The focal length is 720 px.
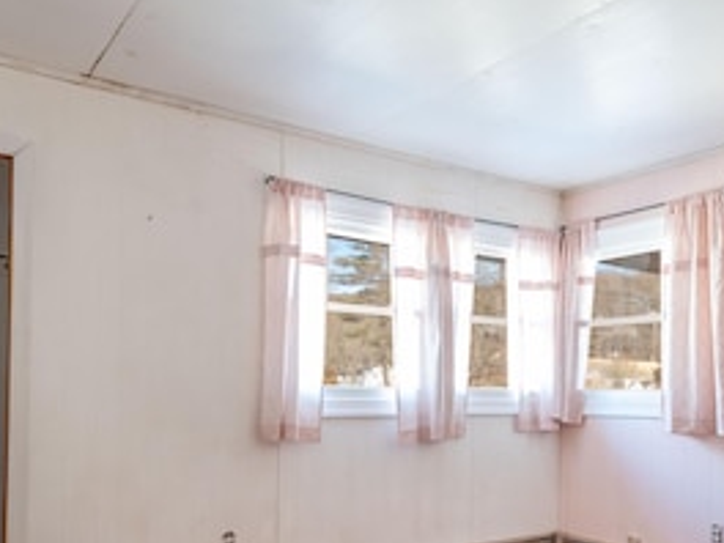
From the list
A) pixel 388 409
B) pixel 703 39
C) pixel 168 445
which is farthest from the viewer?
pixel 388 409

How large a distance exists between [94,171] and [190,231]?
48 cm

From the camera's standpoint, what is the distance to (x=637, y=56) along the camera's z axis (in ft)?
9.83

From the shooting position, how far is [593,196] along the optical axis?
4757mm

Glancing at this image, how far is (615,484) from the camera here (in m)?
4.28

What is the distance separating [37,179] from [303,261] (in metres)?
1.24

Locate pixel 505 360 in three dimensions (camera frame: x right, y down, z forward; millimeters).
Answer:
(959, 607, 4623)

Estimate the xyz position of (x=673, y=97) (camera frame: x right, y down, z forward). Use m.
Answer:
(1.45, -0.78, 3.38)

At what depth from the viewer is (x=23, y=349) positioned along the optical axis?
121 inches

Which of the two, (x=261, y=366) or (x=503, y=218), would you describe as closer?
(x=261, y=366)

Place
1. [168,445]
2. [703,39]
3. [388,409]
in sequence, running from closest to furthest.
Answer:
[703,39] < [168,445] < [388,409]

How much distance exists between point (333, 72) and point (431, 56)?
1.47 feet

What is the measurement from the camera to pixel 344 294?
4.03 m

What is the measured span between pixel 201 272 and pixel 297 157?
834mm

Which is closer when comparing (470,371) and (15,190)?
(15,190)

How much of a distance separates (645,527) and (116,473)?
300cm

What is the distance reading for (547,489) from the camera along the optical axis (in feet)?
15.1

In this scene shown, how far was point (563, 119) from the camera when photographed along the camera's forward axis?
3702 millimetres

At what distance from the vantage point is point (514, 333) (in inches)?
182

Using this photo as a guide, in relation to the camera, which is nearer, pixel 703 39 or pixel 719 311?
pixel 703 39

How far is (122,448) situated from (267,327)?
896 mm

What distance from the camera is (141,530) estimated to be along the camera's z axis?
321 centimetres

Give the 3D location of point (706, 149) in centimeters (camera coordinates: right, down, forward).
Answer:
(193, -65, 402)
